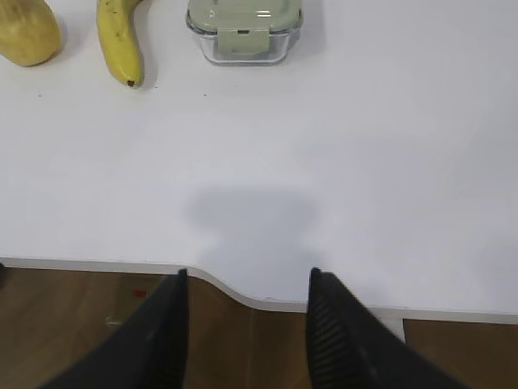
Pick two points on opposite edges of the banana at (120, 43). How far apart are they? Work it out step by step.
Actual size ~ 3.4 cm
Edge pixels: (100, 43), (138, 43)
Size in pixels = 138 - 100 = 38 px
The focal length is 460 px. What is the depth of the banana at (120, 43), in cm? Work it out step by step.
Distance = focal length * actual size / size in pixels = 460 * 3.4 / 38 = 41.2 cm
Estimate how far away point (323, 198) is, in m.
0.368
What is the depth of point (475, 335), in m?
1.147
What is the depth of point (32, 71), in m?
0.462
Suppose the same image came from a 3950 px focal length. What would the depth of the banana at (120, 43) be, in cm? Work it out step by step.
Distance = focal length * actual size / size in pixels = 3950 * 3.4 / 38 = 353.4 cm
